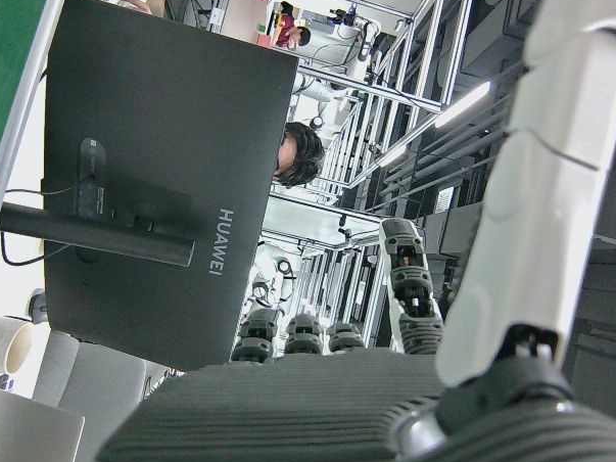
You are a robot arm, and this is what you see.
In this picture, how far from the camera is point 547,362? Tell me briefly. Maybe 70 mm.
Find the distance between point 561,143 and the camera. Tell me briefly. Depth: 71 mm.
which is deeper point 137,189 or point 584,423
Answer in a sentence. Point 137,189 is farther.
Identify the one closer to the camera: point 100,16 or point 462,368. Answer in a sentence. It's point 462,368.
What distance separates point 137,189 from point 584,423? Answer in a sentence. I get 666 mm.
